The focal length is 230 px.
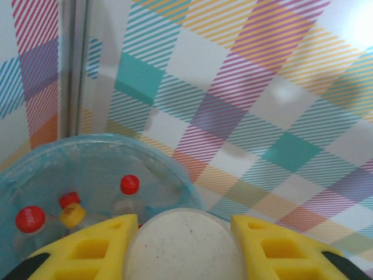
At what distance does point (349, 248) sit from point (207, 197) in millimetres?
434

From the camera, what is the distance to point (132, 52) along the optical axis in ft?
1.363

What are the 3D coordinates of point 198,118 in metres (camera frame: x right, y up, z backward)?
(0.031, 0.047, -0.478)

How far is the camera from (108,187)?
1.317 feet

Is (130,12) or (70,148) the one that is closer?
(70,148)

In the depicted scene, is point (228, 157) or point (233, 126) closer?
point (233, 126)

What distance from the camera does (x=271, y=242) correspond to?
68mm

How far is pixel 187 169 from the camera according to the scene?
587mm

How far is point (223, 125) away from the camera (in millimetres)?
476

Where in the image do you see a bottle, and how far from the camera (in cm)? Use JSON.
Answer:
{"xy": [184, 249], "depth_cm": 6.5}

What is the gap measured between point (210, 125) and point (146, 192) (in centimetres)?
19.2

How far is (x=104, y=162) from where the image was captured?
35.8 centimetres

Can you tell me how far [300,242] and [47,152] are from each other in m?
0.314

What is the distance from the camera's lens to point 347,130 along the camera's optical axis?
419 mm

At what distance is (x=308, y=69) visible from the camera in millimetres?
367

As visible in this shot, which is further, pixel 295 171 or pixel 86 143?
pixel 295 171

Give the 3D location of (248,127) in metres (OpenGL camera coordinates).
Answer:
(0.133, 0.026, -0.465)

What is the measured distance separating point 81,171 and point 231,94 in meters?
0.289
